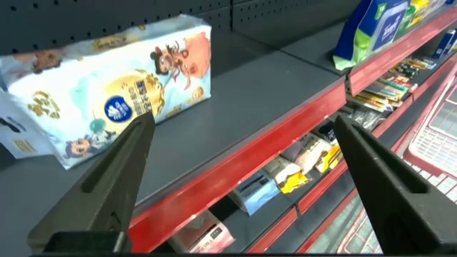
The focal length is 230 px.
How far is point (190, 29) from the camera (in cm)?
27.1
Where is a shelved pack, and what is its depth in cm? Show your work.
Location: (83, 86)
Endpoints: (26, 114), (210, 71)
Size in pixels = sqrt((210 - 26)^2 + (114 - 71)^2) = 189 px
Real size ≈ 20.0 cm
Depth = focal length * real size / size in pixels = 230 * 20.0 / 189 = 24.3 cm
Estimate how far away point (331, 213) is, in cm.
104.6
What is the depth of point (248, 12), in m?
0.584
